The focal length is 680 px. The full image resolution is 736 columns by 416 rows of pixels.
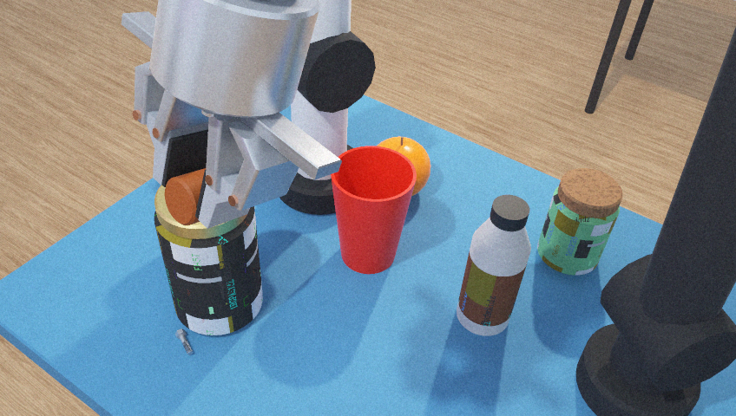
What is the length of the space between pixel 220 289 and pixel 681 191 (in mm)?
356

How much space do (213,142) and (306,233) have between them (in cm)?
44.0

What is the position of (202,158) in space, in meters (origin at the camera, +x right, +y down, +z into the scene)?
(-0.077, -0.023, 0.313)

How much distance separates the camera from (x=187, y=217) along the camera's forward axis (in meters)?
0.300

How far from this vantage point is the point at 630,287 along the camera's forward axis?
1.691 ft

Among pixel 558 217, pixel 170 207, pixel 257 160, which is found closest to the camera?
pixel 257 160

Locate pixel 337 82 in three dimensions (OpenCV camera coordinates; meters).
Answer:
(-0.028, -0.116, 0.623)

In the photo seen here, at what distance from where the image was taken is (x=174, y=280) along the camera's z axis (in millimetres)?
564

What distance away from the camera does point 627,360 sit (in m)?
0.536

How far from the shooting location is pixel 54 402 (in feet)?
4.043

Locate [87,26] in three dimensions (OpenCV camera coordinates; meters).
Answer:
(-0.923, -0.597, 2.219)

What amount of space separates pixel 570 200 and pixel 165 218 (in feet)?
1.176

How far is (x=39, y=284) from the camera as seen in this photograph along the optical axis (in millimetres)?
640

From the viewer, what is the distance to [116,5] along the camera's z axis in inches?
91.75

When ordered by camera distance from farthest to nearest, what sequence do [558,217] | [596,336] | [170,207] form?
[558,217] → [596,336] → [170,207]

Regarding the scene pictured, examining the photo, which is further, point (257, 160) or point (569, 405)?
point (569, 405)

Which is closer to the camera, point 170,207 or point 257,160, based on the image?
point 257,160

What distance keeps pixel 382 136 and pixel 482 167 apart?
12.9cm

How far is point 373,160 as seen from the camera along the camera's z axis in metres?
0.649

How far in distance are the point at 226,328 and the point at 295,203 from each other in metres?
0.172

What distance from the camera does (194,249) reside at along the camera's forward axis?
523mm

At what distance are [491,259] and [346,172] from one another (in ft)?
0.555

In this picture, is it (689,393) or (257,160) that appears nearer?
(257,160)
